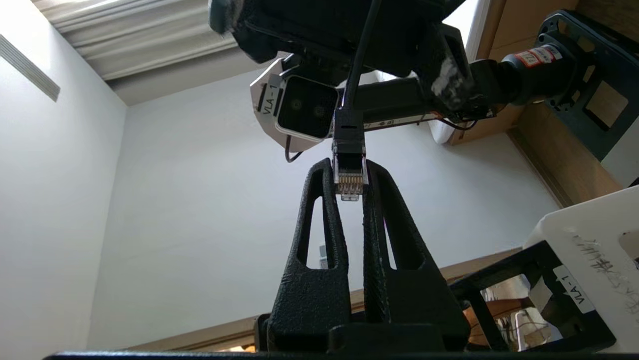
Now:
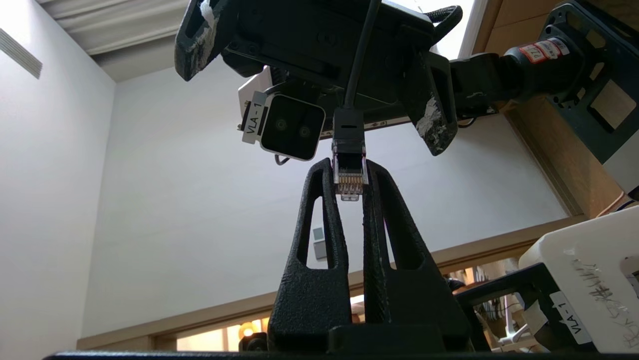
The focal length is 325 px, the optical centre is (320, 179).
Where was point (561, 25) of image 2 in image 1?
[553, 33]
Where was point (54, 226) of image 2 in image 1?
[63, 243]
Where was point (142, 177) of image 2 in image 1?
[150, 196]
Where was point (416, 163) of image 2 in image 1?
[420, 180]
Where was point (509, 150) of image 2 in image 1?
[513, 166]
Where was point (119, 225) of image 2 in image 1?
[126, 244]
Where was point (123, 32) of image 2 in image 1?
[136, 58]
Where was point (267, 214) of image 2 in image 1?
[273, 231]
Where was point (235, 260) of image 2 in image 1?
[241, 277]
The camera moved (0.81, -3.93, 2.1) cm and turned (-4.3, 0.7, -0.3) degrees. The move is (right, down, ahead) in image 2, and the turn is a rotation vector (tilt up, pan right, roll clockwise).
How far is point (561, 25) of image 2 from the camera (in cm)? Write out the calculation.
In image 1: (553, 33)
Lens distortion: small
Corrected for the turn = (553, 33) rotated by (4.3, -0.7, 0.3) degrees = (556, 5)
Shift in y = 5 - 25 = -20 px
Pixels from centre = 5 - 179 = -174 px
Depth = (focal length * move down - pixels from centre * move ahead) / shift = (325 * (-3.93) - (-174) * 2.1) / (-20) = (-1277.25 - (-365.4)) / (-20) = -911.85 / (-20) = 45.6 cm
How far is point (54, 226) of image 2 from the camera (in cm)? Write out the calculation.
In image 1: (63, 243)
Lens distortion: small
Corrected for the turn = (63, 243) rotated by (4.3, -0.7, 0.3) degrees = (59, 217)
Shift in y = 217 - 226 = -9 px, too small to triangulate
Depth by eye ≈ 175.0 cm
